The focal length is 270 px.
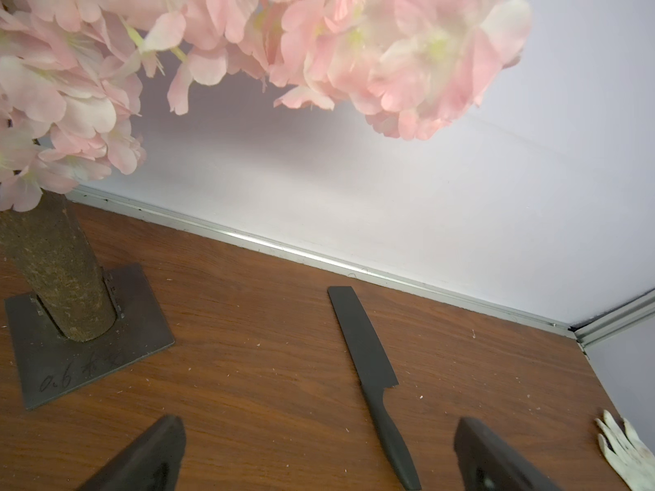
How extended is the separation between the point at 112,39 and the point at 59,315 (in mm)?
280

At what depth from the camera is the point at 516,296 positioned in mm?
578

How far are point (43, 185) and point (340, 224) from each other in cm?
38.0

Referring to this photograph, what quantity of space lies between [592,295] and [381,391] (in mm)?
494

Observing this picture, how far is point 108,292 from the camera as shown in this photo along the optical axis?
0.300 meters

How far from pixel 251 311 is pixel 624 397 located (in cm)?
72.8

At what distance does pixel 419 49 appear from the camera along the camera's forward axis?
9.3 centimetres

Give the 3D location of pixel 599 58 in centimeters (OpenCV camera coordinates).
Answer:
(29.7, -19.1, 32.1)

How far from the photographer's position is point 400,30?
0.089m

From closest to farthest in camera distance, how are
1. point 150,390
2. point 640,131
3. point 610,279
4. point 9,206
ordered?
point 9,206 < point 150,390 < point 640,131 < point 610,279

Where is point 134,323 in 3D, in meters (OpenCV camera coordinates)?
(-0.246, 0.094, 0.336)

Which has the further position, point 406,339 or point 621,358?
point 621,358

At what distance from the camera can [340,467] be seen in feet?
1.022

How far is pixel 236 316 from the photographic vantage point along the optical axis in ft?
1.283

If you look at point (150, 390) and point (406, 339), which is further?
point (406, 339)

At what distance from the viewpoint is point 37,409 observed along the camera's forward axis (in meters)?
0.259

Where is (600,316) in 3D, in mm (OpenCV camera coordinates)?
(579, 143, 597)

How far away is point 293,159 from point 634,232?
0.556 meters

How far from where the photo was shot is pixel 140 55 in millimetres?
101

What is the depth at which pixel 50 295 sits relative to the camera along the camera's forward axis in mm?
247

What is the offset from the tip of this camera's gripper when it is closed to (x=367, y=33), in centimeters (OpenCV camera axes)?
(1.6, -12.0, 0.2)

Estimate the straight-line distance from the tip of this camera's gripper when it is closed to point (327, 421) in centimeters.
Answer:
29.2

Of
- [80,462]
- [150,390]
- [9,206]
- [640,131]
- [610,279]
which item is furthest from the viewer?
[610,279]

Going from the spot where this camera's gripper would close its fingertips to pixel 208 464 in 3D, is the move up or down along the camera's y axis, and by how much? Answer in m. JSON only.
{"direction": "down", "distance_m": 0.161}

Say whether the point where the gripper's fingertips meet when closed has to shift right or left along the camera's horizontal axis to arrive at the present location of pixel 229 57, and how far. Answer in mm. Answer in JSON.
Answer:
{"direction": "left", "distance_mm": 41}

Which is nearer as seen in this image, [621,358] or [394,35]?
[394,35]

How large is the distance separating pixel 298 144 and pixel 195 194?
19.9 cm
